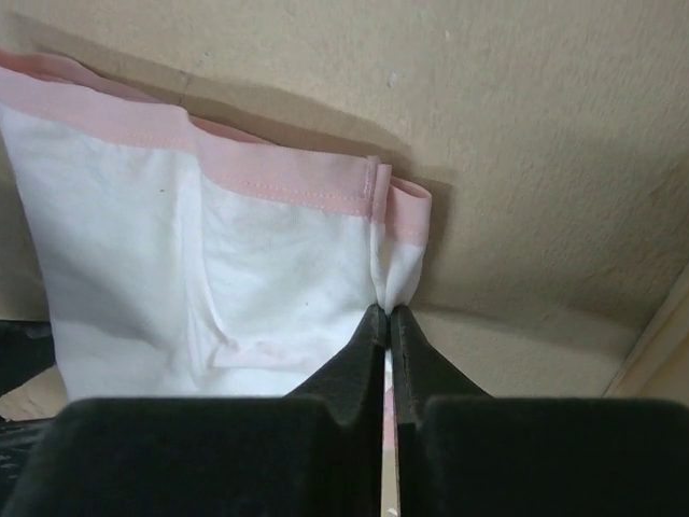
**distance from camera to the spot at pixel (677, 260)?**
The image puts the spot at pixel (677, 260) at a depth of 113 mm.

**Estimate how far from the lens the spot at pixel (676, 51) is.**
Along the camera's viewing axis, the spot at pixel (676, 51) is 91 mm out.

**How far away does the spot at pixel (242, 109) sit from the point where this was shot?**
In camera coordinates, the spot at pixel (242, 109) has a depth of 140 mm.

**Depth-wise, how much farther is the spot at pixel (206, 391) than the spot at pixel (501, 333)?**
The spot at pixel (206, 391) sits deeper in the scene than the spot at pixel (501, 333), by 62 mm.

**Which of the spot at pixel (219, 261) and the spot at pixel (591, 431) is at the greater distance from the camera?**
In terms of distance to the camera, between the spot at pixel (219, 261) and the spot at pixel (591, 431) the larger belongs to the spot at pixel (219, 261).

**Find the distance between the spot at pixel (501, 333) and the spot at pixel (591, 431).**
Straight-line distance, the spot at pixel (501, 333) to the spot at pixel (591, 431): 120 mm.

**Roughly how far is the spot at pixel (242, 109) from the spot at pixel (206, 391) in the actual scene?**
The segment joining the spot at pixel (242, 109) and the spot at pixel (206, 391) has a length of 125 mm.

